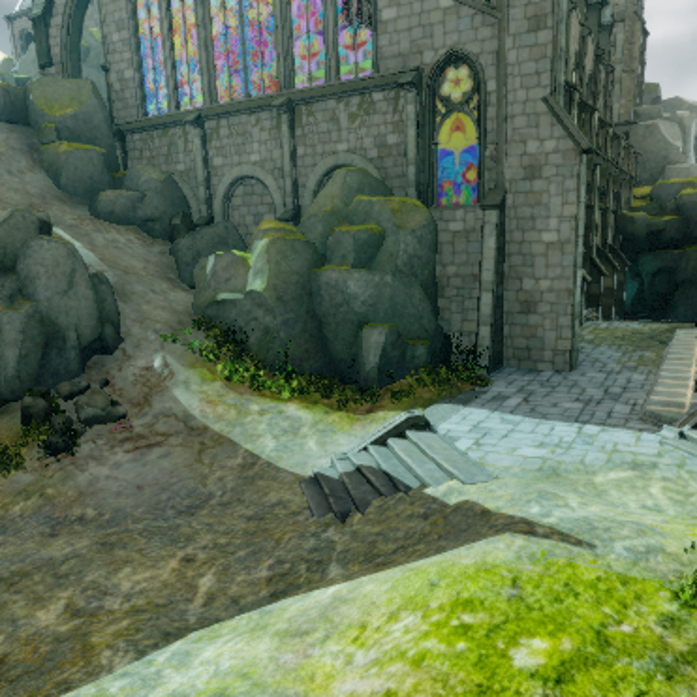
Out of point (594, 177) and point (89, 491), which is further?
point (594, 177)

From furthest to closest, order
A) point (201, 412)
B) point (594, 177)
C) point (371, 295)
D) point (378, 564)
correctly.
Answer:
point (594, 177)
point (371, 295)
point (201, 412)
point (378, 564)

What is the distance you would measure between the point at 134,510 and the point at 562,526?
34.4 feet

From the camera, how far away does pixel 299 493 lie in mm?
14104

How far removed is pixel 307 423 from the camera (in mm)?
18143

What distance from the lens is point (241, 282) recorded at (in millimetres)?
22078

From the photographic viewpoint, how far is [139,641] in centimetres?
833

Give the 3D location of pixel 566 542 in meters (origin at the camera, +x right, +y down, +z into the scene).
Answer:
(2.87, 2.55, 7.65)

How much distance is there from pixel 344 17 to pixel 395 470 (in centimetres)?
3904

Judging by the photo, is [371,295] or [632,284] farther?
[632,284]

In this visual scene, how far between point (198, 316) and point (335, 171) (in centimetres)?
749

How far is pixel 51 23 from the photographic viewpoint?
105 feet

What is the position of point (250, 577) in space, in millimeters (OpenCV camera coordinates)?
(-1700, 4046, 10403)

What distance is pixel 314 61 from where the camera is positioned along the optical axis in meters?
44.7

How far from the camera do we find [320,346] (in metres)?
21.2

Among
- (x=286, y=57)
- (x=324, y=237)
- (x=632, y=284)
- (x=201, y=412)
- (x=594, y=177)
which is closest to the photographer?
(x=201, y=412)

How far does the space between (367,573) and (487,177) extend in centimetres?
1698

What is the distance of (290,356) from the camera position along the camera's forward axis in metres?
21.0

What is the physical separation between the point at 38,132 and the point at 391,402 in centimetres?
2140

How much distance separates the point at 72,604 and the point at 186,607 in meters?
1.88

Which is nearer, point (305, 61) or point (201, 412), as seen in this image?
point (201, 412)

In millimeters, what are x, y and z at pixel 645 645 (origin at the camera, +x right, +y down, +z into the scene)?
(2683, 2687, 5183)

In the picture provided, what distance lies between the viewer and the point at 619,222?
46685 mm
